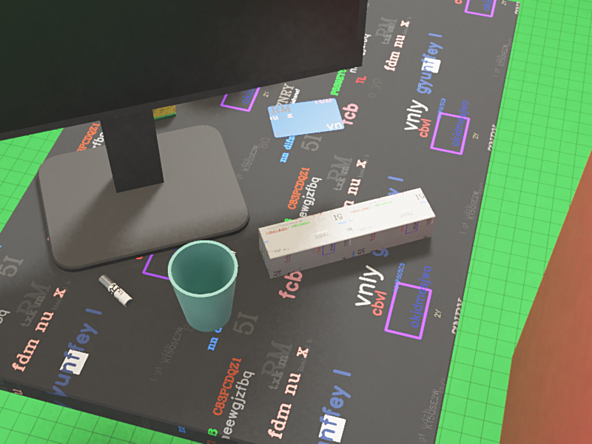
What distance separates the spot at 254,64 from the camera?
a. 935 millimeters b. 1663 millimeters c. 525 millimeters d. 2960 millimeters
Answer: a
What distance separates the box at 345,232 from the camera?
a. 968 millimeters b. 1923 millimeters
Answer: a
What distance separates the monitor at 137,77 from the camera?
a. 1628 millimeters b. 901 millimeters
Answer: b
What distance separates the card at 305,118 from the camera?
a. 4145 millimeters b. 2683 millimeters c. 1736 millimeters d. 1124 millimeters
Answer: d
